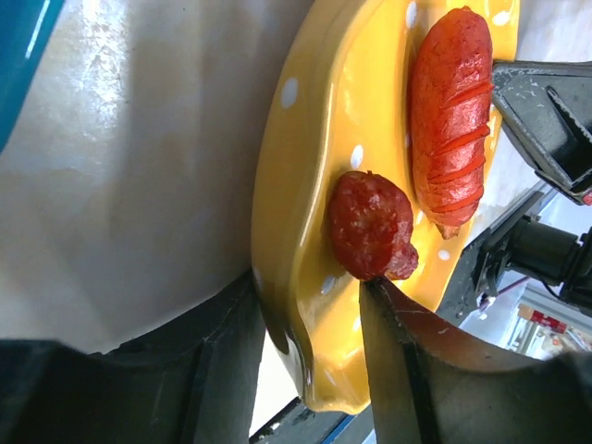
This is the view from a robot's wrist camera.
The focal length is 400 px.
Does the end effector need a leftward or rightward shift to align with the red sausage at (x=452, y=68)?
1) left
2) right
2)

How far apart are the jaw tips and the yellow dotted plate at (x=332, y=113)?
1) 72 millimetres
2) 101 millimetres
1)

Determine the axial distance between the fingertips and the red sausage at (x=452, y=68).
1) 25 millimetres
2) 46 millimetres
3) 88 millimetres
2)

